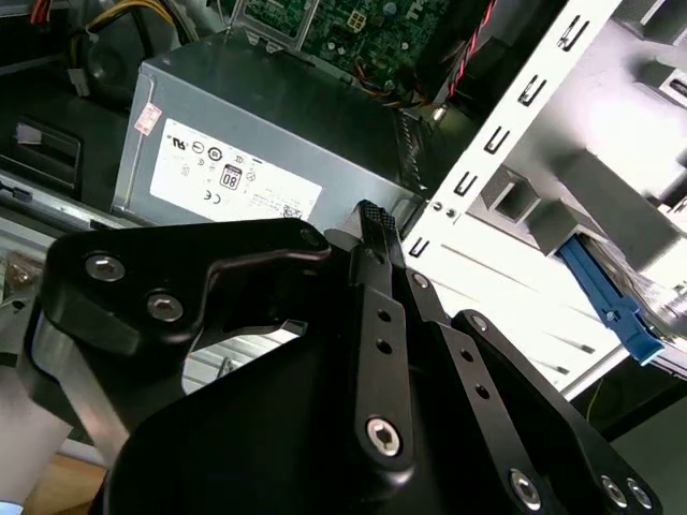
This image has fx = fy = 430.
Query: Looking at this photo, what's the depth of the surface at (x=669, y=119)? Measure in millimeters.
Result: 323 millimeters
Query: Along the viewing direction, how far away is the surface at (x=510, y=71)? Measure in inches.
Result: 7 inches
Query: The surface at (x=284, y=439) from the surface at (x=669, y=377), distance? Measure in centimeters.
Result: 205 centimeters
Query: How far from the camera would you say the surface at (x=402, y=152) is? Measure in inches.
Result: 10 inches
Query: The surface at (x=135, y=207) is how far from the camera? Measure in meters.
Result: 0.22 meters
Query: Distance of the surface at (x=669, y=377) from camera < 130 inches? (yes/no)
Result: Yes
